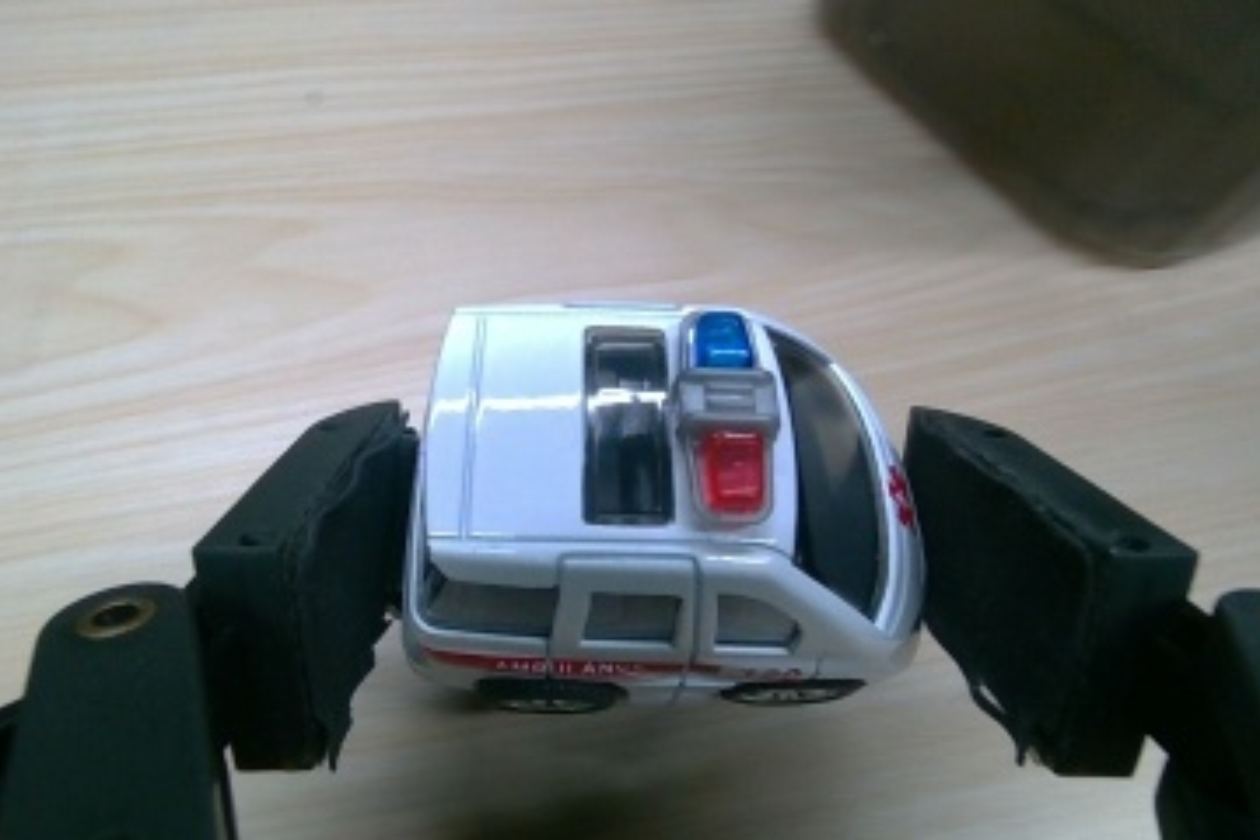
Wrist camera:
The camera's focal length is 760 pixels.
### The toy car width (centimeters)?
5 centimetres

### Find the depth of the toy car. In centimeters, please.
7 centimetres

